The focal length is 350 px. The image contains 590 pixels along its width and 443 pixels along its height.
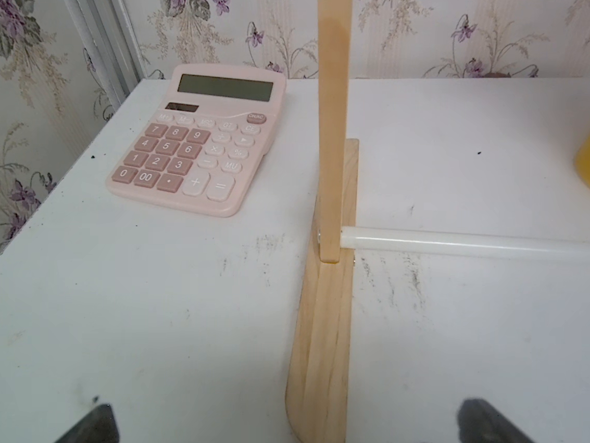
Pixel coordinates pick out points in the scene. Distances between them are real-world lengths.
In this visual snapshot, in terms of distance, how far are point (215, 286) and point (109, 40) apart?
0.345 metres

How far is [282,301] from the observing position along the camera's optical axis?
21.5 cm

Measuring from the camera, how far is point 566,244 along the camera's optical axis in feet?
0.749

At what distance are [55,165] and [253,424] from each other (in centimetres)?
34.0

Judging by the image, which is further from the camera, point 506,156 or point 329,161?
point 506,156

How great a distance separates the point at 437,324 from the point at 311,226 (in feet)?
0.314

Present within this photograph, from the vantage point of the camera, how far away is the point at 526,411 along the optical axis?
16.8 centimetres

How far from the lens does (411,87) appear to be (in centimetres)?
37.7

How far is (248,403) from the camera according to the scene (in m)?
0.178

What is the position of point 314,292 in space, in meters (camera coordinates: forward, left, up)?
(0.204, -0.011, -0.039)

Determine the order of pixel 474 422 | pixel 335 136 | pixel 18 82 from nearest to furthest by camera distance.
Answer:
pixel 474 422
pixel 335 136
pixel 18 82

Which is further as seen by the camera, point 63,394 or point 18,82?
point 18,82

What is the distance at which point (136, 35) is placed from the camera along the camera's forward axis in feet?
1.426

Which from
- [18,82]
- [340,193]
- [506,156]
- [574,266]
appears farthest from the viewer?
[18,82]

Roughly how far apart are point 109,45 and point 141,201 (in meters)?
0.247

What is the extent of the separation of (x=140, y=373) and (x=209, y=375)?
0.039 meters

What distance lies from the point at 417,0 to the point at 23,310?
43.7cm

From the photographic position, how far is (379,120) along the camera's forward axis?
0.341 m

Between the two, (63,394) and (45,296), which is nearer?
(63,394)

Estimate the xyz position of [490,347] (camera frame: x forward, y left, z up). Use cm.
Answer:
(18.9, -10.5, -6.3)

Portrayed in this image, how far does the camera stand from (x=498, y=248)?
228 mm

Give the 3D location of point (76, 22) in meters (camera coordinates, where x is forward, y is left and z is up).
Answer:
(0.384, 0.241, 0.206)

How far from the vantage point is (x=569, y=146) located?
293 mm
